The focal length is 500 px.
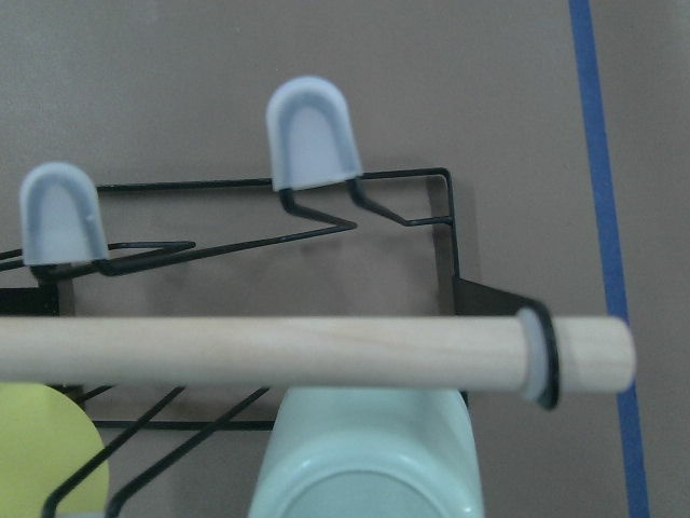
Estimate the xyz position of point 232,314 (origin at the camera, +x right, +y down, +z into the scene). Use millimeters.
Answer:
(-63, 30, 279)

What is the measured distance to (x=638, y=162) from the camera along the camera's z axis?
25.8 cm

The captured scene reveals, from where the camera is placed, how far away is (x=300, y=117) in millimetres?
116

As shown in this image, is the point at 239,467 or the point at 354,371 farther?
the point at 239,467

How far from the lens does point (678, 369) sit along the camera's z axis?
0.839 ft

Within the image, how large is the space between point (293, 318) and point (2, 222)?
277 millimetres

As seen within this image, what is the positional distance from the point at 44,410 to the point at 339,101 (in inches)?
6.48

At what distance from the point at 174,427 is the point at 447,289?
0.560 ft

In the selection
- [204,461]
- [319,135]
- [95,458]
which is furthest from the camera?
[204,461]

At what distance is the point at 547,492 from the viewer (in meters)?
0.262

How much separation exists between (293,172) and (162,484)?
0.794ft

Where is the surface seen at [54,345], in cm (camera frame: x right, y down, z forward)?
(-5.8, 1.7, 9.9)

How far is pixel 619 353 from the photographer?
8.9 cm

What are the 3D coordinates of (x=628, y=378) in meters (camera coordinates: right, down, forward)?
(0.051, 0.021, 0.090)

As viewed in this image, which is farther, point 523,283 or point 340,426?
point 523,283

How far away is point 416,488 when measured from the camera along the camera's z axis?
115 millimetres

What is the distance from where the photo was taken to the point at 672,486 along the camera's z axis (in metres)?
0.256

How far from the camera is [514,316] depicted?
0.099m

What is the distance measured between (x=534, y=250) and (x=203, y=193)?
0.184 meters

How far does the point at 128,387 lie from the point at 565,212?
258 millimetres

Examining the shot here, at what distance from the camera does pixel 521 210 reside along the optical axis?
264mm

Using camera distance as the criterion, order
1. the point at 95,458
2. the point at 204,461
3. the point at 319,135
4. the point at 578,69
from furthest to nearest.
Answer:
the point at 204,461
the point at 578,69
the point at 95,458
the point at 319,135

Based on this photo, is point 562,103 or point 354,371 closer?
point 354,371
